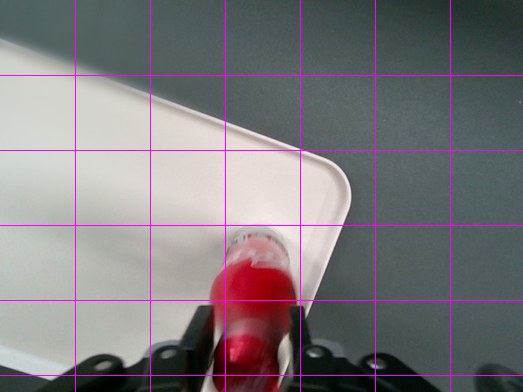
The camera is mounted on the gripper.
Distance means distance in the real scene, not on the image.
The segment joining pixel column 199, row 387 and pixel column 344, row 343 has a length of 217 mm.
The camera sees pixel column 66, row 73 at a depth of 289 mm.
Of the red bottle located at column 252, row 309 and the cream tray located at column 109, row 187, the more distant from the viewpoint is the cream tray.
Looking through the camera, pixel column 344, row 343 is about 312 mm away.
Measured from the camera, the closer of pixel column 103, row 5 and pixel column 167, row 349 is pixel column 167, row 349.
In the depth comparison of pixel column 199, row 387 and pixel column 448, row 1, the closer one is pixel column 199, row 387.
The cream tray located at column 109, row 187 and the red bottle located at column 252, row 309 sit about 202 mm from each other.
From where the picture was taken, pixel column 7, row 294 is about 304 mm away.
